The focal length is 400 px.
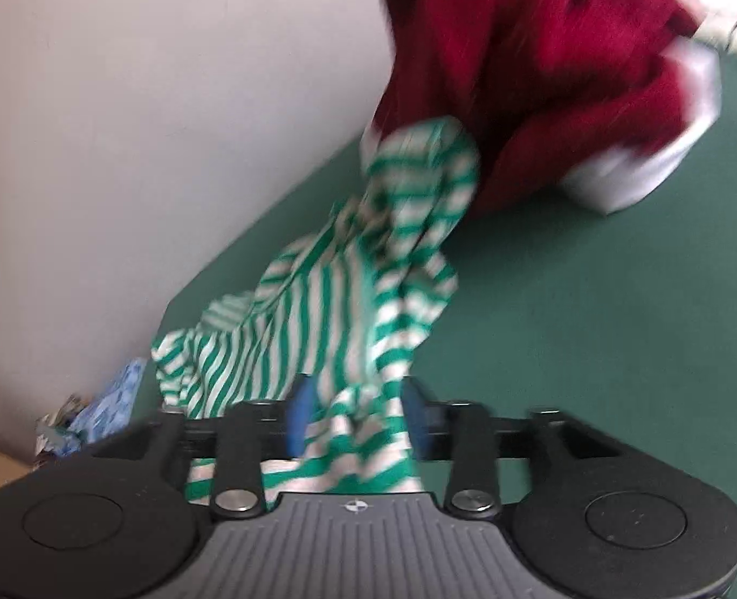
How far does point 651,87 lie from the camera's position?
5.40 inches

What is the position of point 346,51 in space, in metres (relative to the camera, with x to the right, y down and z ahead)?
(-0.022, -0.259, 0.361)

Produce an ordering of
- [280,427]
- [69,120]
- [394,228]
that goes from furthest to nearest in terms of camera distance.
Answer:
[69,120]
[394,228]
[280,427]

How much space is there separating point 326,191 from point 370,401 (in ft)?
0.905

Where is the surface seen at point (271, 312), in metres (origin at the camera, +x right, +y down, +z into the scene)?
(-0.068, 0.009, 0.275)

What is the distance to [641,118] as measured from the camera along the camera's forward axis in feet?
0.472

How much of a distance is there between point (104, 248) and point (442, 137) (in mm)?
558

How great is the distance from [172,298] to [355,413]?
1.734 feet

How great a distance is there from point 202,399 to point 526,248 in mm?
250

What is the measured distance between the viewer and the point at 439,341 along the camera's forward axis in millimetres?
209

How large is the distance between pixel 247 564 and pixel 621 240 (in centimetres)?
19.3

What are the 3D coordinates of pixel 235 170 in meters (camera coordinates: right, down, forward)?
(-0.163, -0.158, 0.454)

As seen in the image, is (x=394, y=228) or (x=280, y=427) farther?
(x=394, y=228)

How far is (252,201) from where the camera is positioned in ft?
1.615

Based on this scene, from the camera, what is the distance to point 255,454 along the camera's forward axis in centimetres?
7.0

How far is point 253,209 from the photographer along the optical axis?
0.504 m

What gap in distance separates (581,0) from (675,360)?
177 mm

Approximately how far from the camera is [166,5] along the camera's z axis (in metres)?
0.294

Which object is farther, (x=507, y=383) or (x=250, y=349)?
(x=250, y=349)

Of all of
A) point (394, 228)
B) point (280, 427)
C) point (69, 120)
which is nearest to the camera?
point (280, 427)

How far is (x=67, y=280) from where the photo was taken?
1.820 feet

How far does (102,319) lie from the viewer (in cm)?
63.2

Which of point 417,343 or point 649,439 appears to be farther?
point 417,343
